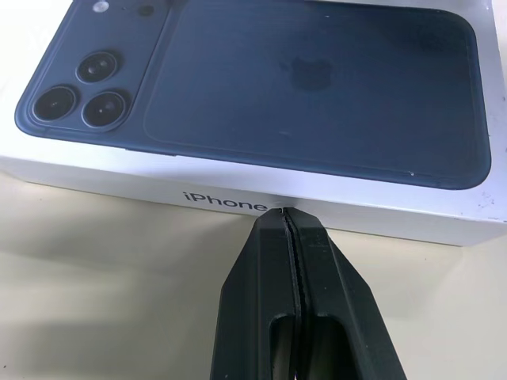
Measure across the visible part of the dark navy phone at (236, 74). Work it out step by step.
Actual size ≈ 14.5 cm
Edges: (47, 51), (483, 104)
Size in the image = √((483 - 47)² + (104 - 51)²) = 439 px
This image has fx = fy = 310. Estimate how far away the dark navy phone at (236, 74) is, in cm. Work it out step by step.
Distance from the camera = focal length · actual size / size in the image = 310 · 14.5 / 439 = 10.2 cm
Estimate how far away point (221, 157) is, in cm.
9.3
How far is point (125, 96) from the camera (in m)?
0.102
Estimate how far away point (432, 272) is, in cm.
10.2
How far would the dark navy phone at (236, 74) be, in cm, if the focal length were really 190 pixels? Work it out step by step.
Distance from the camera = focal length · actual size / size in the image = 190 · 14.5 / 439 = 6.3 cm
